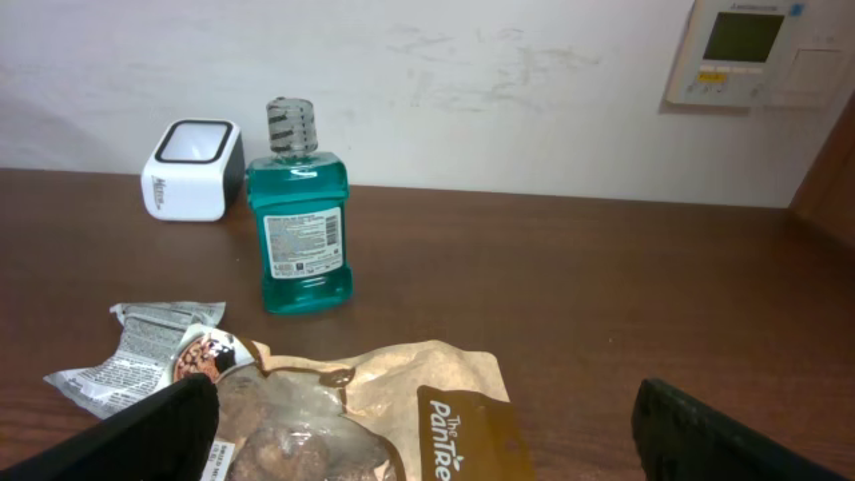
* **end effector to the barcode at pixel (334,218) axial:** 24.9 cm
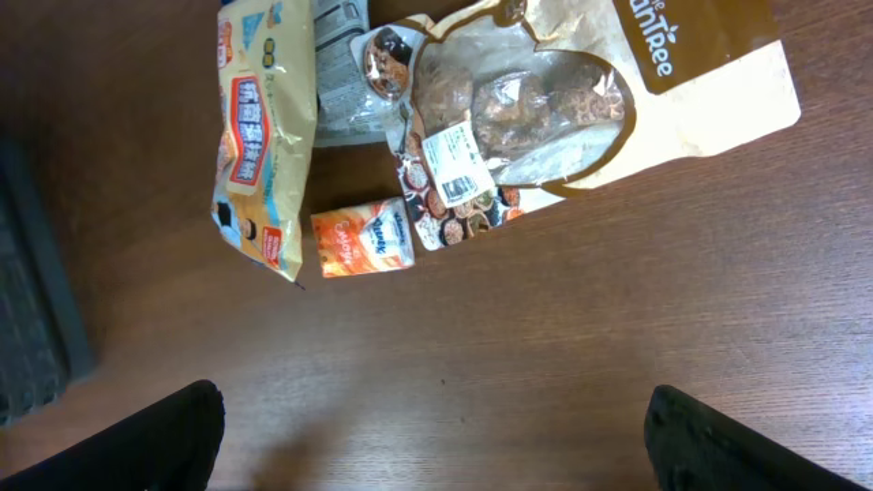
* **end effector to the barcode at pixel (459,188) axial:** 21.7 cm
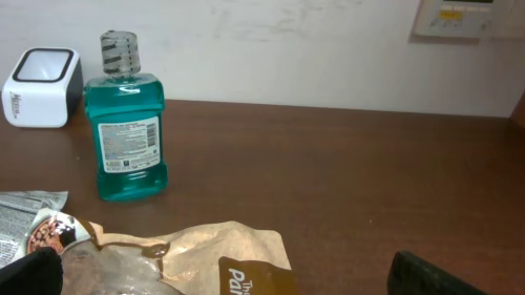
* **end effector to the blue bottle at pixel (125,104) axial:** 23.3 cm
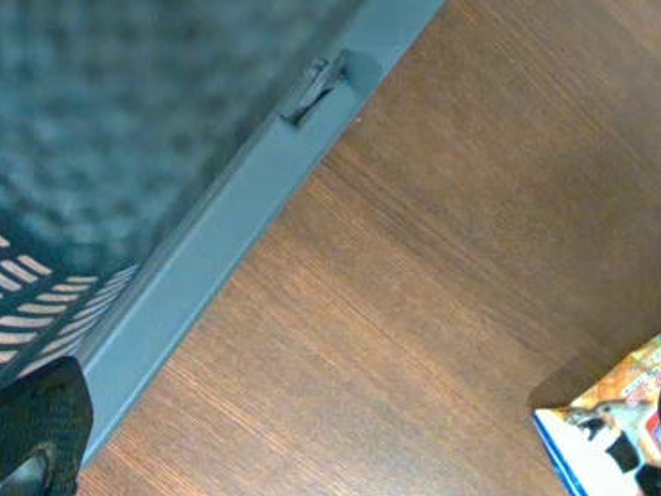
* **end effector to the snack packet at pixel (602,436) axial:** 22.7 cm
